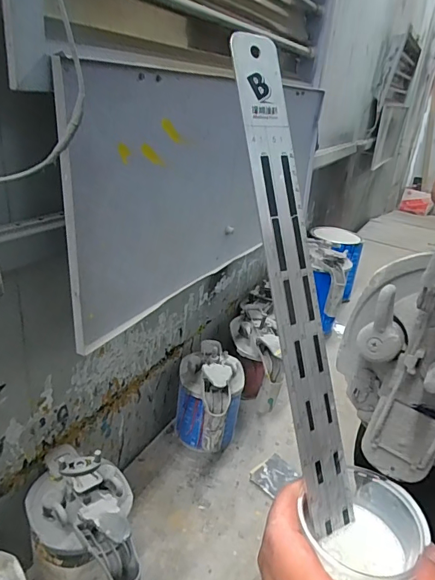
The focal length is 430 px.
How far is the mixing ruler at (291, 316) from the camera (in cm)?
24.1
